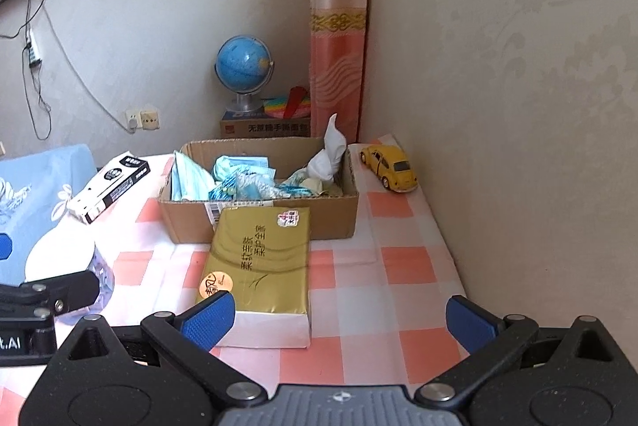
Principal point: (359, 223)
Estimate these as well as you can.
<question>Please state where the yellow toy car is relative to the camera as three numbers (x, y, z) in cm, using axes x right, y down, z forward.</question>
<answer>(6.4, -8.1, 46.7)</answer>
